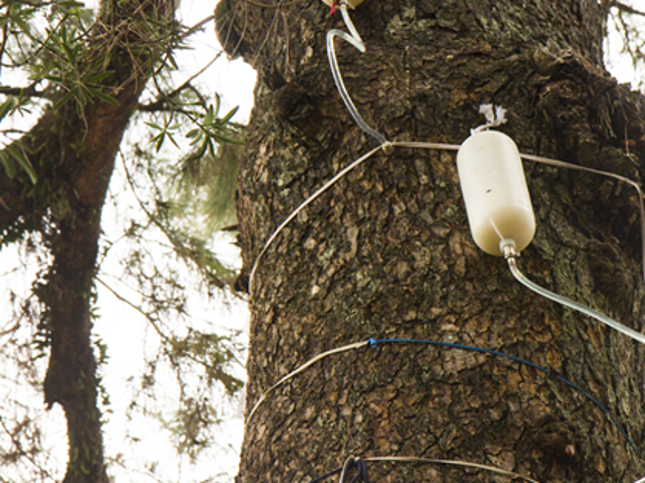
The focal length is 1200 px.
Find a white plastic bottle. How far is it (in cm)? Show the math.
Pixel: (496, 192)
Edge pixels: (482, 131), (502, 253)
Apparent size = sqrt((502 - 482)^2 + (253 - 131)^2) = 124 px
Physical size ≈ 16.8 cm
Distance = focal length * physical size / apparent size = 1200 * 16.8 / 124 = 162.6 cm
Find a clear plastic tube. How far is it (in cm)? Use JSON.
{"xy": [638, 338], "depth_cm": 163.7}
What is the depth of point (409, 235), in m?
1.692
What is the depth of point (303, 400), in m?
1.638
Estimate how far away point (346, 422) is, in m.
1.581
